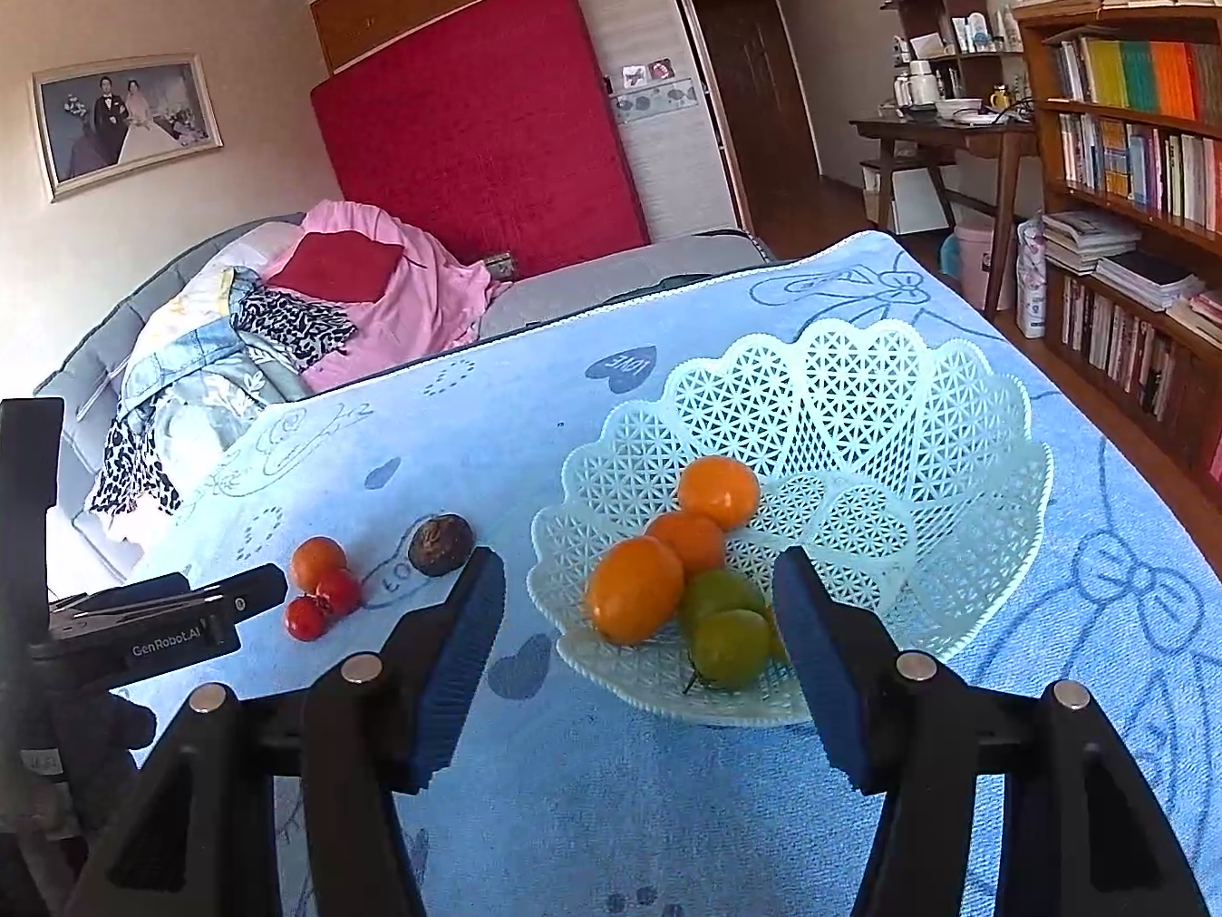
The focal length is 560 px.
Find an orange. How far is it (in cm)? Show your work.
Position in the image: (637, 583)
Opposite edges: (596, 627), (672, 550)
Span in pixels = sqrt((672 - 596)^2 + (627 - 550)^2) = 108 px
Real span: about 4.1 cm
Depth = focal length * real span / span in pixels = 560 * 4.1 / 108 = 21.3 cm
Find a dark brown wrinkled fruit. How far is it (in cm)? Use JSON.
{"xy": [441, 546], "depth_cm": 30.0}
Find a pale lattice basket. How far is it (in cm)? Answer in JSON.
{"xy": [894, 460], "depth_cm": 25.3}
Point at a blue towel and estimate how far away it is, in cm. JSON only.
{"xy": [596, 849], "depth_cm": 15.5}
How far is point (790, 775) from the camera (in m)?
0.16
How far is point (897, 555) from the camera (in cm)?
21.6
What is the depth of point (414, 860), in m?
0.16
